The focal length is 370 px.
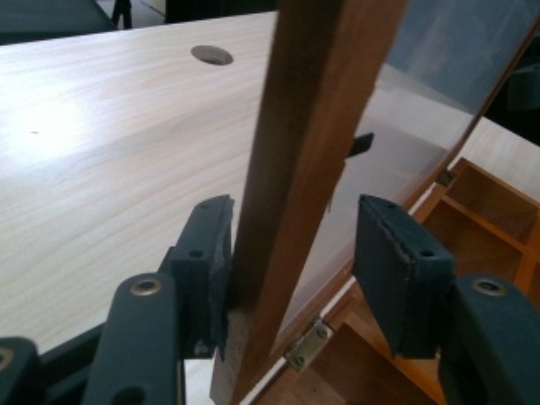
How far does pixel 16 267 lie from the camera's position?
0.19 metres

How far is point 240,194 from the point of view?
0.27 m

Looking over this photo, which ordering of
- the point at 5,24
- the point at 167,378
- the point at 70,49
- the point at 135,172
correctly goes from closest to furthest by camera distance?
the point at 167,378
the point at 135,172
the point at 70,49
the point at 5,24

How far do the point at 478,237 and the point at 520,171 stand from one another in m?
0.24

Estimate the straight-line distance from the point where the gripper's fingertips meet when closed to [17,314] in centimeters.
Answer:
14.9

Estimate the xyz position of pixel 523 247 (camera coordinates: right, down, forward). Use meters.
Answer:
(0.156, 0.028, 0.229)

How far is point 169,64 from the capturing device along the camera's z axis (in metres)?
0.38

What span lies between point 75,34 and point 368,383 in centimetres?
95.4

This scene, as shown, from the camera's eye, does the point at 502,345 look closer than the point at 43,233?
Yes

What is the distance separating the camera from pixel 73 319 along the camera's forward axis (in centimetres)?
17.8

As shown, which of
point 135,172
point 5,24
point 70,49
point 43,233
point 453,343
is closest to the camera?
point 453,343

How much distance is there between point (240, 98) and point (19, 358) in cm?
34.4

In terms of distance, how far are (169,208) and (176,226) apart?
1.6 centimetres

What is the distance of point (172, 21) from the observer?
1.40m

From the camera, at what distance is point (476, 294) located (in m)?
0.07

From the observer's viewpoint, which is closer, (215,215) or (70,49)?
(215,215)

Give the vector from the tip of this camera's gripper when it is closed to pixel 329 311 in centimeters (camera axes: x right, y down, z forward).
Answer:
(2.0, 4.0, 4.9)

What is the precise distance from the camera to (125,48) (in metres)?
0.39

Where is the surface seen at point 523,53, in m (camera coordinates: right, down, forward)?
(0.174, -0.102, 0.255)

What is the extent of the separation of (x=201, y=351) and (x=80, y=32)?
0.97 m

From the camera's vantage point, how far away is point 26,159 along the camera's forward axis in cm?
24.2

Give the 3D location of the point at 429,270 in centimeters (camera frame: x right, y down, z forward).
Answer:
(3.0, 1.3, 7.1)

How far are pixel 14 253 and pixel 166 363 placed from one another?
190 mm

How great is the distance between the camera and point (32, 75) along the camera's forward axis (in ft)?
1.01

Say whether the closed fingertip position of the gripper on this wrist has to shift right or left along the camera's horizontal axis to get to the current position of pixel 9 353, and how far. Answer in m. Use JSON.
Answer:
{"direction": "left", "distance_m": 0.045}

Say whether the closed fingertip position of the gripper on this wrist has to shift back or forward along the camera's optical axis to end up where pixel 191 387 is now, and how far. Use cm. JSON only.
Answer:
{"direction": "forward", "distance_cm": 5.7}

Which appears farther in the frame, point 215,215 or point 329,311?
point 329,311
